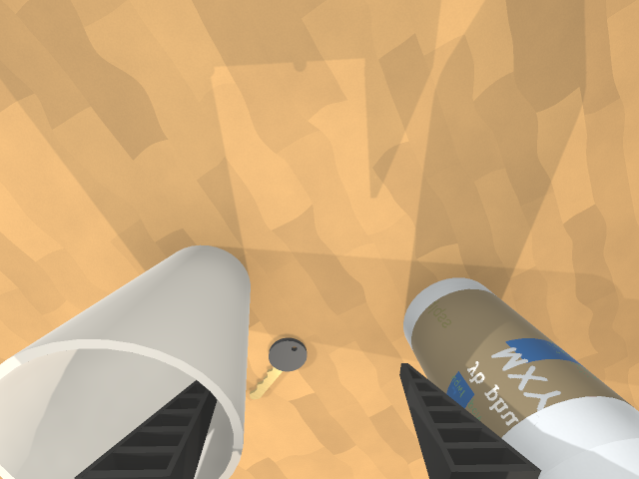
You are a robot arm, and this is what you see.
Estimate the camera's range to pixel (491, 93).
15.3 cm
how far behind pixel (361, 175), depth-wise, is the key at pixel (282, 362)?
3.7 cm
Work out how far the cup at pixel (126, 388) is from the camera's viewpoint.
13.1 cm
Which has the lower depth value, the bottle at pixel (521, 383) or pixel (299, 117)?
the bottle at pixel (521, 383)
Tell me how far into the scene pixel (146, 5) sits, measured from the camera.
12.9 cm
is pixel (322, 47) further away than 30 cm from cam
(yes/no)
no
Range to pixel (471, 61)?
14.7 cm
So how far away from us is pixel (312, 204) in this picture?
16.6 cm
